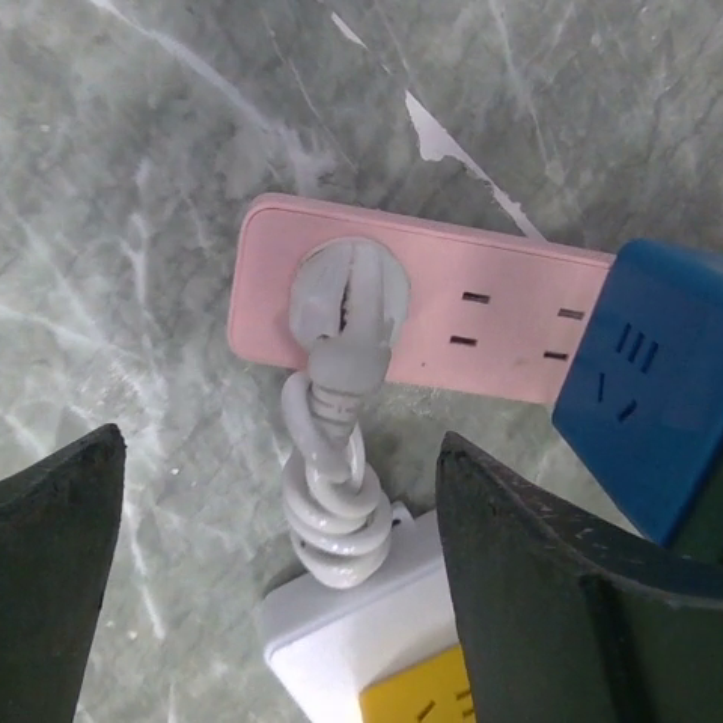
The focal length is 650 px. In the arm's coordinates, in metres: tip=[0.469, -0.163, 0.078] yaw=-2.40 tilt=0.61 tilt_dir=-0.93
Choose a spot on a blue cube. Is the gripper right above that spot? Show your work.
Blue cube: at (719, 330)
Spot straight below the gripper: (278, 412)
Error right in the picture ≈ 0.089 m
Error up in the picture ≈ 0.029 m
Picture right, in the arm's axes = (cos(yaw), sin(yaw)) = (cos(-2.40), sin(-2.40)) = (-0.737, -0.675)
Picture up, in the arm's axes = (-sin(yaw), cos(yaw)) = (0.675, -0.737)
Move = error right × picture right + error up × picture up = 0.089 × (-0.737, -0.675) + 0.029 × (0.675, -0.737) = (-0.046, -0.081) m
New position = tip + move = (0.469, -0.163) + (-0.046, -0.081) = (0.423, -0.244) m
Distance to move = √((-0.046)² + (-0.081)²) = 0.093 m
Lined up (within 0.02 m)? 0.093 ≥ 0.02, so no
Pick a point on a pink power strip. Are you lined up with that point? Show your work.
Pink power strip: at (506, 289)
Spot straight below the gripper: (278, 412)
Error right in the picture ≈ 0.062 m
Error up in the picture ≈ 0.030 m
Picture right, in the arm's axes = (cos(yaw), sin(yaw)) = (cos(-2.40), sin(-2.40)) = (-0.737, -0.675)
Picture up, in the arm's axes = (-sin(yaw), cos(yaw)) = (0.675, -0.737)
Move = error right × picture right + error up × picture up = 0.062 × (-0.737, -0.675) + 0.030 × (0.675, -0.737) = (-0.025, -0.064) m
New position = tip + move = (0.469, -0.163) + (-0.025, -0.064) = (0.444, -0.227) m
Distance to move = √((-0.025)² + (-0.064)²) = 0.069 m
Lined up (within 0.02 m)? 0.069 ≥ 0.02, so no
